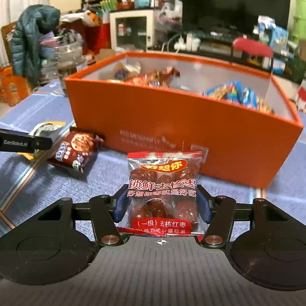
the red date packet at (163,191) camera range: 0.123m.
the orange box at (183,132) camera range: 0.180m.
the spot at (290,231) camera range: 0.049m.
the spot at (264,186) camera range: 0.187m.
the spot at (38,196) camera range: 0.190m.
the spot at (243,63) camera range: 1.126m.
